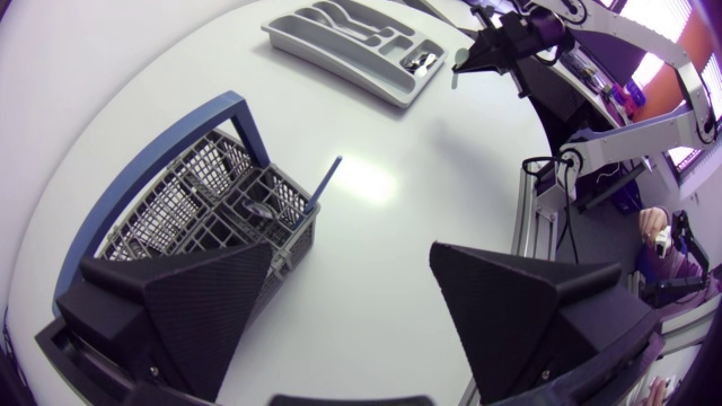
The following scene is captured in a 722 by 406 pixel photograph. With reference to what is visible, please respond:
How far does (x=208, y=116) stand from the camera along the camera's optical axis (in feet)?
0.430

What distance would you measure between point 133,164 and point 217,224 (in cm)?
10.1

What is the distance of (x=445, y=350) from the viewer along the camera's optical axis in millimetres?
270

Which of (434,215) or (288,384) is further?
(434,215)

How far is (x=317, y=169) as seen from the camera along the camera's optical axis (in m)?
0.370

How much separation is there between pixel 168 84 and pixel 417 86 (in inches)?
20.44

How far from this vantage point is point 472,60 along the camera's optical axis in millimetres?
321

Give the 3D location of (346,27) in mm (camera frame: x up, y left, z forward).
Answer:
(403, 9, 572)

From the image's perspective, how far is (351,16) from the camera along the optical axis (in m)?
0.604

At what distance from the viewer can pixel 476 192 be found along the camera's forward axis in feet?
1.293

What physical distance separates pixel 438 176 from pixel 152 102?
0.569 meters

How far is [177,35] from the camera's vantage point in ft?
1.619

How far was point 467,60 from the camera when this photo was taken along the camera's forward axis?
0.327 metres

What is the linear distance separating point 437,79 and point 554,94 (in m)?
1.726

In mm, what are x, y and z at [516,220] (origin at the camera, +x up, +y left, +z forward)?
(-65, -293, 381)

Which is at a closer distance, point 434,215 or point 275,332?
point 275,332

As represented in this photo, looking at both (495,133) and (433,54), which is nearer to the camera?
(495,133)

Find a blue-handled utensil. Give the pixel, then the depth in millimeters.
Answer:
(319,190), 193 millimeters
